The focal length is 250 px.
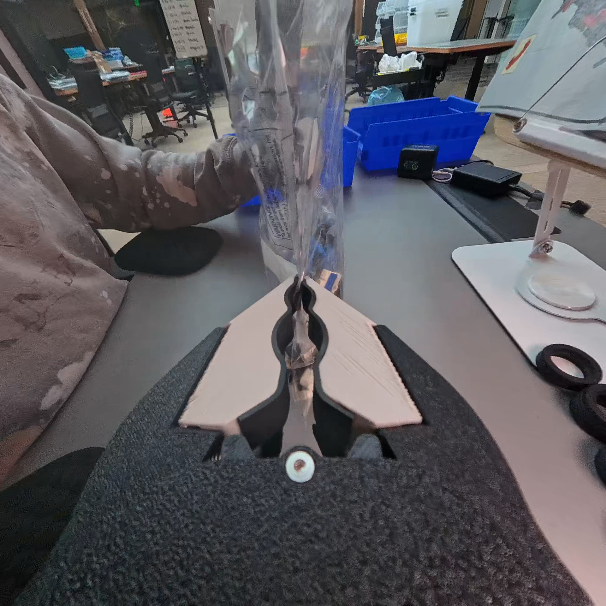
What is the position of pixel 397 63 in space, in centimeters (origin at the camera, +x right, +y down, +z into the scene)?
(77.9, -197.0, 209.5)

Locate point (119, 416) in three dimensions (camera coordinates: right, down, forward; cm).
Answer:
(-18.6, 11.5, 25.7)

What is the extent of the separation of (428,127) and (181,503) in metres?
0.75

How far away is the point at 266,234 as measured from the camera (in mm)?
143

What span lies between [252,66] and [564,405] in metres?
0.34

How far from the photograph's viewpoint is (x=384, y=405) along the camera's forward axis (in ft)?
0.22

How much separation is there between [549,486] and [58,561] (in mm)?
280

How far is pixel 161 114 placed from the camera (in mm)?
4842

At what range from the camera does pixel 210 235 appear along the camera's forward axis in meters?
0.47

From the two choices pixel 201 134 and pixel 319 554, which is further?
pixel 201 134

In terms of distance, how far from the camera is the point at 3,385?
0.736 feet

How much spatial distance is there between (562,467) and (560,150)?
10.49 inches

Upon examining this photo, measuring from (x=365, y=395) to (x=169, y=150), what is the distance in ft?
15.70

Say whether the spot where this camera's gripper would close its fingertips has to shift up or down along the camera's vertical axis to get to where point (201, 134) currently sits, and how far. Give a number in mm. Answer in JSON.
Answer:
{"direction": "up", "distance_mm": 2750}

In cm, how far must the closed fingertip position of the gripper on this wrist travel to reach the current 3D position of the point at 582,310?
33.6

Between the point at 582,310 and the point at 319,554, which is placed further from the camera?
the point at 582,310

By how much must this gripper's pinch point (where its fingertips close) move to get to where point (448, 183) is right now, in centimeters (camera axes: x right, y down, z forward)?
(31.8, -24.7, 40.4)

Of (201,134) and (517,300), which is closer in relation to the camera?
(517,300)

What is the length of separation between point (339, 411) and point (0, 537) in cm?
28.6

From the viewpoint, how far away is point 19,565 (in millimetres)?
169

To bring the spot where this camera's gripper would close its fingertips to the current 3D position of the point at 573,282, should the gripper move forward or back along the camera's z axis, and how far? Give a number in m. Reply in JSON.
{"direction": "forward", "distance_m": 0.154}

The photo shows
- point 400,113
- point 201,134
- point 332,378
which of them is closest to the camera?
point 332,378

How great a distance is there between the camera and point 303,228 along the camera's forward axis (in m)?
0.13

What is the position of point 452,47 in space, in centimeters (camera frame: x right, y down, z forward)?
(137.5, -235.3, 234.4)

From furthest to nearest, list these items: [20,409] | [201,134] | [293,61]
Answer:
[201,134]
[20,409]
[293,61]

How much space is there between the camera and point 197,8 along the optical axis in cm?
181.7

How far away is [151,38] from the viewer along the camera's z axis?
13.404 ft
